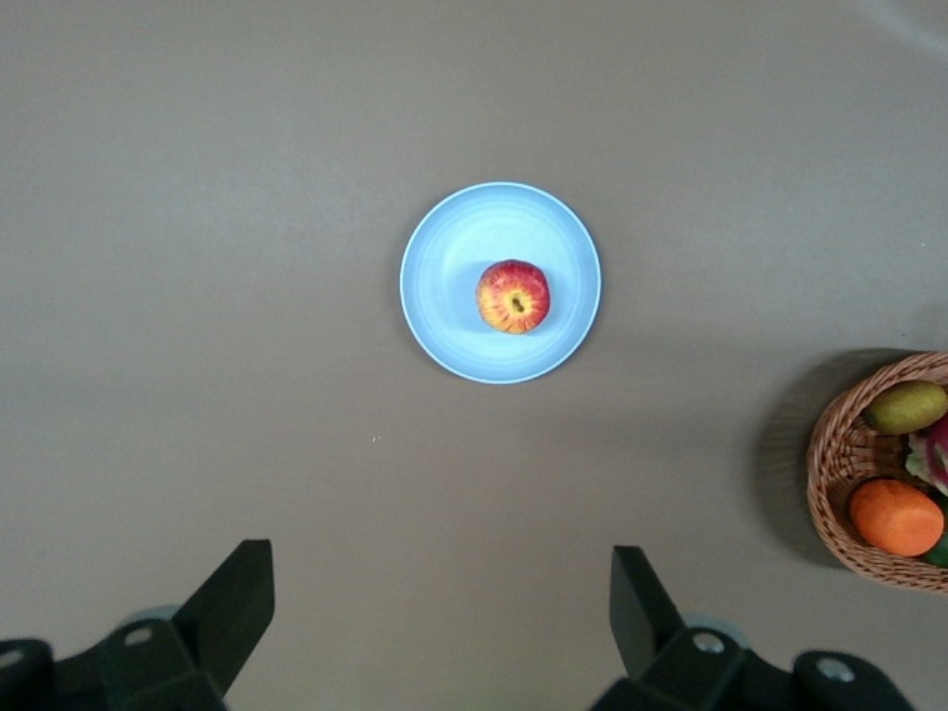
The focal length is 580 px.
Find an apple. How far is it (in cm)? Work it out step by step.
Pixel: (511, 295)
Endpoints: (513, 259), (513, 334)
Size in pixels = 334 - 259 = 75 px
Real size: about 6.9 cm
Distance from the camera = focal length * real size / size in pixels = 580 * 6.9 / 75 = 53.4 cm
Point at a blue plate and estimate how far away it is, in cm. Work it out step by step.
Pixel: (489, 222)
Endpoints: (400, 282), (600, 282)
Size in pixels = 600 - 400 = 200 px
Real size: about 19.9 cm
Distance from the camera = focal length * real size / size in pixels = 580 * 19.9 / 200 = 57.7 cm
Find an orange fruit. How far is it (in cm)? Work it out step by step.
Pixel: (896, 519)
Endpoints: (880, 548), (911, 486)
Size in pixels = sqrt((911 - 880)^2 + (548 - 486)^2) = 69 px
Real size: about 6.9 cm
Distance from the camera = focal length * real size / size in pixels = 580 * 6.9 / 69 = 58.0 cm
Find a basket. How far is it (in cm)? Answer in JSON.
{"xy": [848, 455], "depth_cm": 60.1}
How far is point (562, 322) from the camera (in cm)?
58.7
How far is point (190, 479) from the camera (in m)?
0.632
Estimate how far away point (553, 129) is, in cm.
56.9
